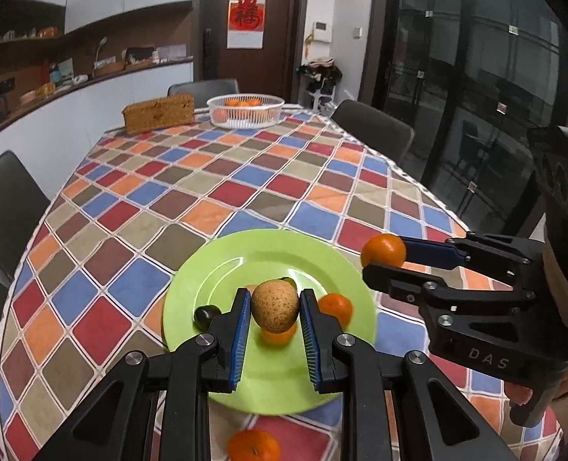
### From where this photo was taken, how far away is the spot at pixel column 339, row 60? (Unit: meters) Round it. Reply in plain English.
The spot at pixel column 339, row 60 lies at roughly 1.69 meters from the camera.

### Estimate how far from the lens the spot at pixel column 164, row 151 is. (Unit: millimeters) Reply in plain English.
The spot at pixel column 164, row 151 lies at roughly 534 millimeters from the camera.

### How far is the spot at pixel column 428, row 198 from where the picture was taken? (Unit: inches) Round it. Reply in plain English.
The camera is separated from the spot at pixel column 428, row 198 by 19 inches.

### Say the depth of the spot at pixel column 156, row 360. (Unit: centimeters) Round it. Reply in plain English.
From the viewpoint of this photo, the spot at pixel column 156, row 360 is 7 centimeters away.

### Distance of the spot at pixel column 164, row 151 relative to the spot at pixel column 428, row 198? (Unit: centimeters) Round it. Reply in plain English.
As the crow flies, the spot at pixel column 428, row 198 to the spot at pixel column 164, row 151 is 66 centimeters.

